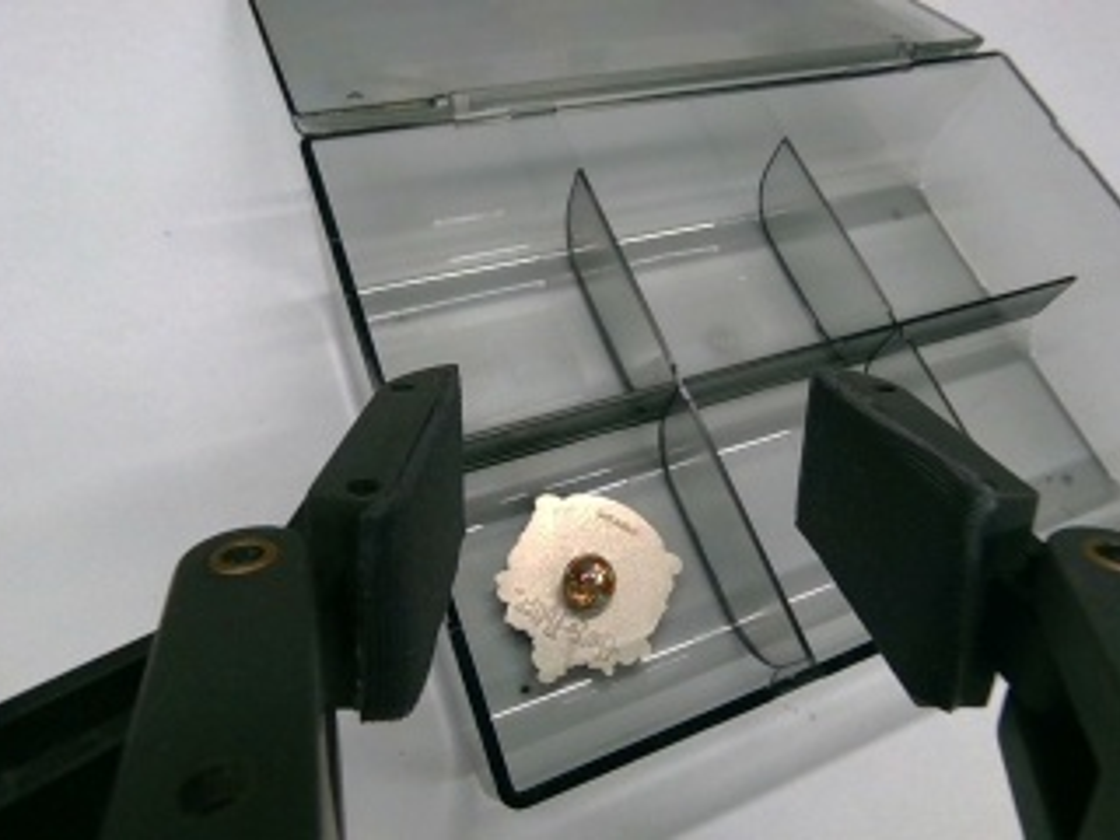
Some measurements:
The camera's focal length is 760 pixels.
Find the true width of the small metal badge at pixel (582, 582). -> 1.3 inches wide.
